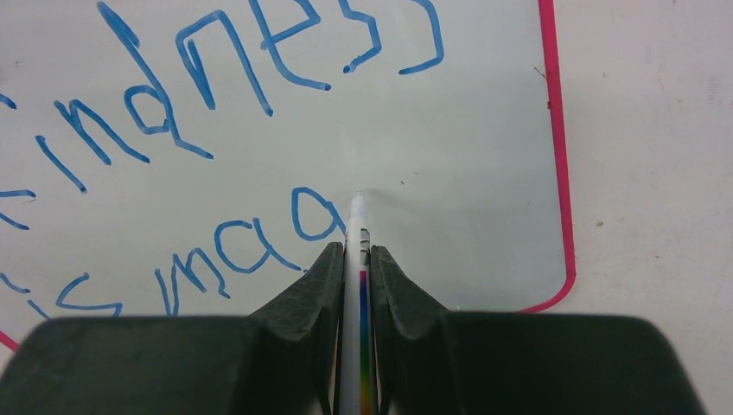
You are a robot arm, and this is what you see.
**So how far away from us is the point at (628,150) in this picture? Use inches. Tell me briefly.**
Around 11.2 in.

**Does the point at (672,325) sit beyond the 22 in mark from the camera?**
no

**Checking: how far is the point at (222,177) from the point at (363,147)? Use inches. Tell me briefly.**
Around 2.8 in, point to point.

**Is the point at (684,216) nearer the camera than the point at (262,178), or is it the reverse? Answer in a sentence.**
The point at (262,178) is in front.

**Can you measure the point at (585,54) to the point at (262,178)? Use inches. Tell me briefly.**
11.1 in or so.

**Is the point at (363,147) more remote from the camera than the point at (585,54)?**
no

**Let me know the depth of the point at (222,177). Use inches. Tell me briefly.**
Around 7.4 in.

